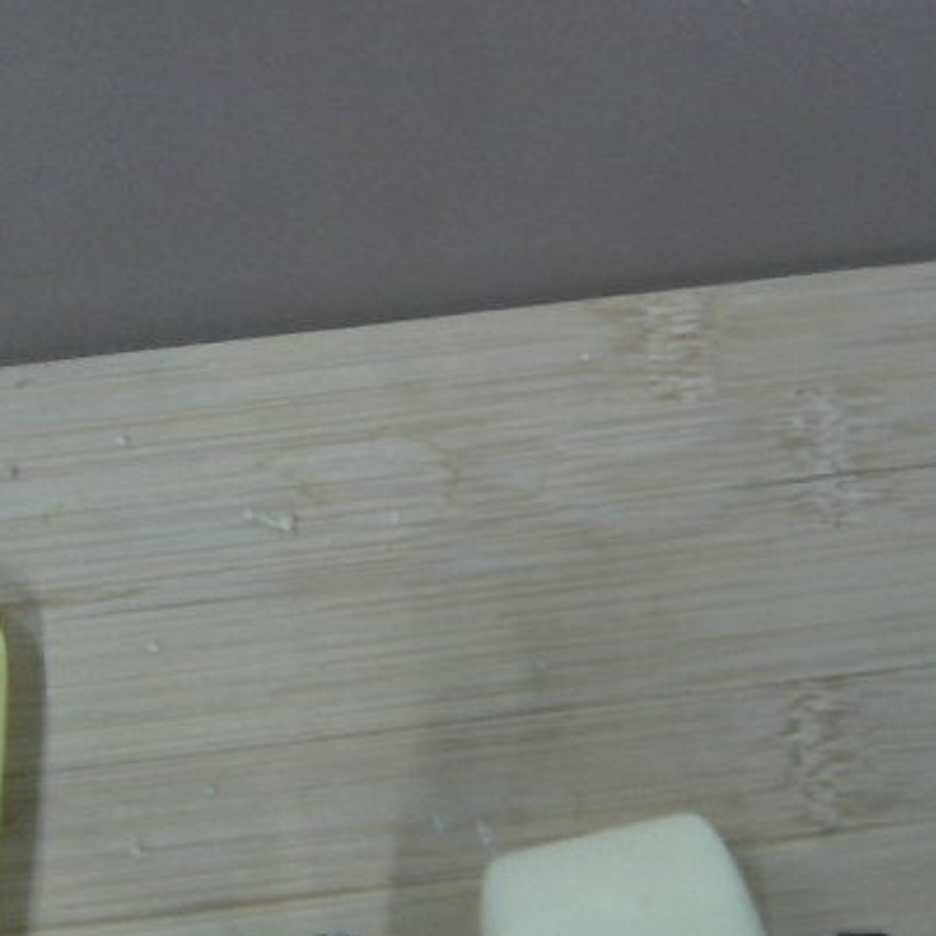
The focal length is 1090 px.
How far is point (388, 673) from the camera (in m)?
0.167
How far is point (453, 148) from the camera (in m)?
0.199
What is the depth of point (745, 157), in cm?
19.9
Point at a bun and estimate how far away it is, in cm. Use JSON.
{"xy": [622, 890], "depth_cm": 15.2}
